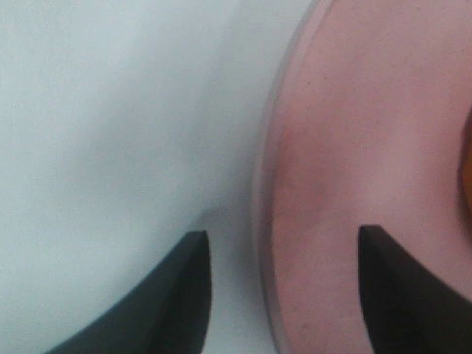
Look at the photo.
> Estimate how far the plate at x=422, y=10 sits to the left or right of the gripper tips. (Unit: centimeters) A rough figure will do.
Approximately 5 centimeters to the right.
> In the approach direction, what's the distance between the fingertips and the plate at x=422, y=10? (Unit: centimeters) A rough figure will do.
About 6 centimeters, forward only.
